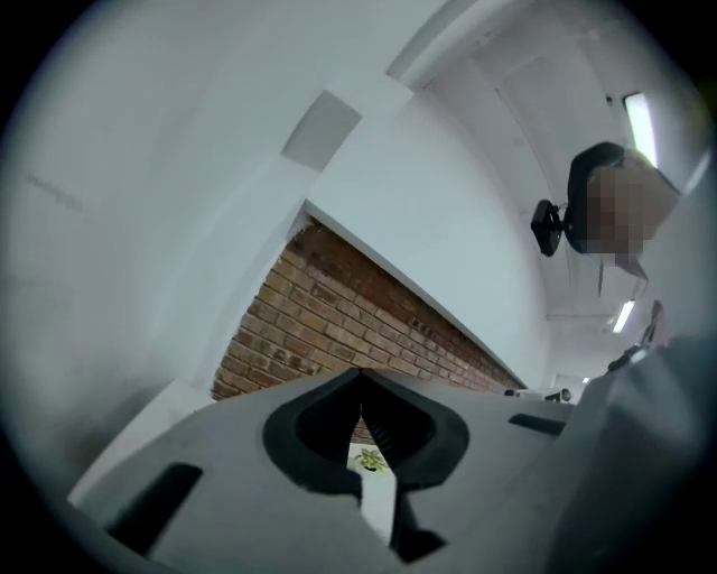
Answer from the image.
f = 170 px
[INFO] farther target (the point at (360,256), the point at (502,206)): The point at (502,206).
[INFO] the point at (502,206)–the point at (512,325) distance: 102.2 centimetres.
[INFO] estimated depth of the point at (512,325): 114.3 centimetres.
